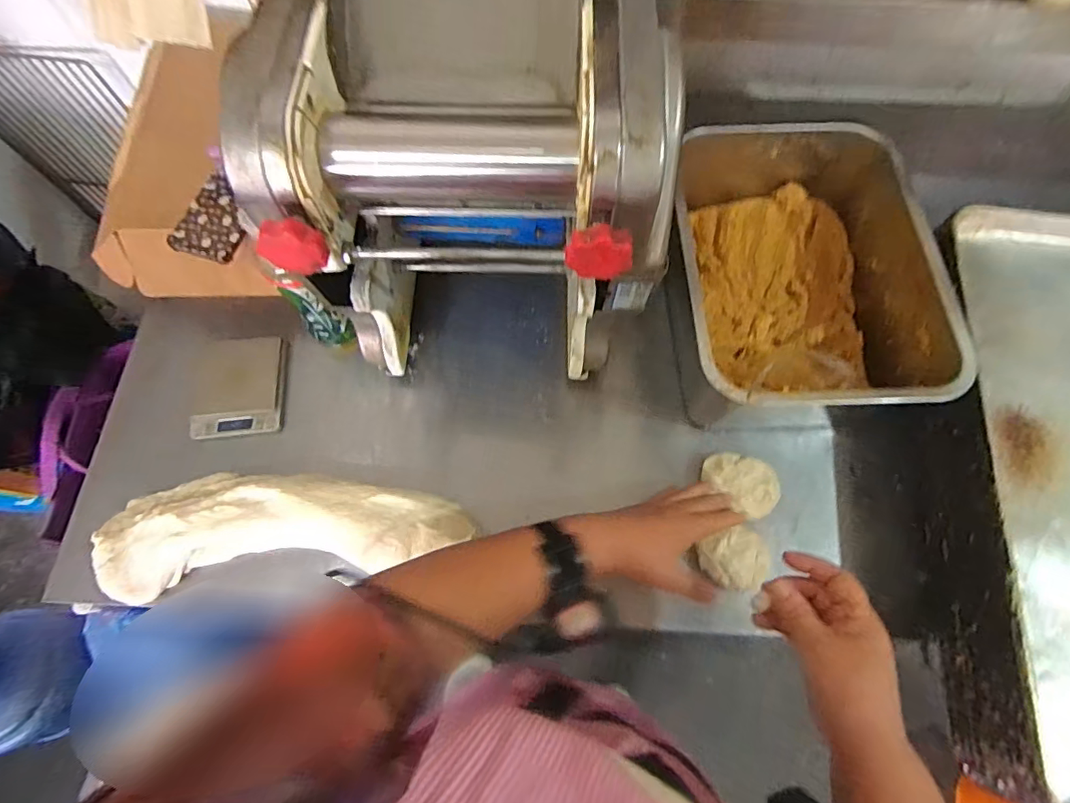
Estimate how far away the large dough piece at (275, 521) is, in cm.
55.9
